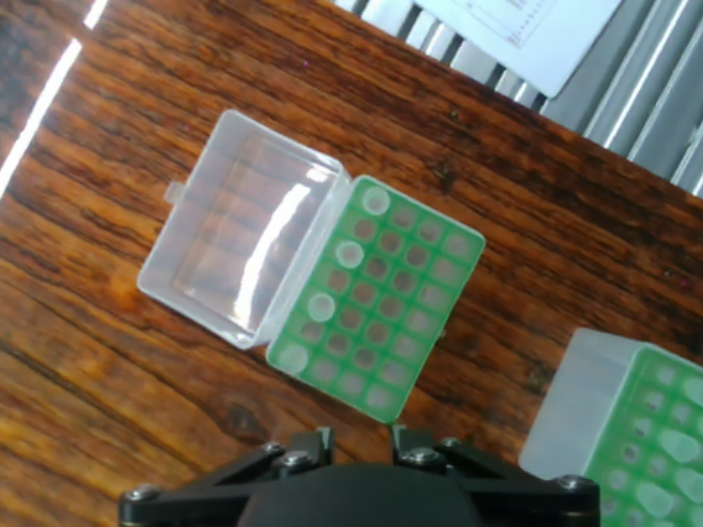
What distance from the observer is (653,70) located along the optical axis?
1.691 ft

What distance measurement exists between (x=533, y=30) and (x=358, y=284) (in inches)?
10.67

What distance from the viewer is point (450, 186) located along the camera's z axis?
51.8 cm

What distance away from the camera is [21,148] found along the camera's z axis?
523 millimetres

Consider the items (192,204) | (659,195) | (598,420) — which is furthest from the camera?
(659,195)

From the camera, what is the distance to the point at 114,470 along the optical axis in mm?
527

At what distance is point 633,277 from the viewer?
0.517 metres

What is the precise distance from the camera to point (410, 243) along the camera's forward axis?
0.385 metres

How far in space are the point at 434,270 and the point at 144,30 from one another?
30.9cm

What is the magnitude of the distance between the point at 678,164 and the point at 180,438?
0.447 metres

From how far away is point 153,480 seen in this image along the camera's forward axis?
52.6 cm

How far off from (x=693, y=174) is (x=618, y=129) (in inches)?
2.73

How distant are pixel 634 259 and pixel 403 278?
23.4 centimetres

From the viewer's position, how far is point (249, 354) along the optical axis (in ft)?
1.717

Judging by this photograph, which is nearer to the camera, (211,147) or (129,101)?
(211,147)

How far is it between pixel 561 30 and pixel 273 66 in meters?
0.227

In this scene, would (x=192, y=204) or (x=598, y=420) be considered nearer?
(x=598, y=420)

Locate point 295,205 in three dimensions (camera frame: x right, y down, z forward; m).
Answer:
(-0.039, -0.040, 0.462)

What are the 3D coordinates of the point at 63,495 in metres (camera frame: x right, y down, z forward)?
(-0.224, 0.181, 0.528)

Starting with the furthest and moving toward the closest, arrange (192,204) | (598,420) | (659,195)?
(659,195) → (192,204) → (598,420)

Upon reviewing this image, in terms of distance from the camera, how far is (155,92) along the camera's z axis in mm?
520

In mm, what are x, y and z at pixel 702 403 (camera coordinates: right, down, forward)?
(202, 81, 378)

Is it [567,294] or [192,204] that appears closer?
[192,204]
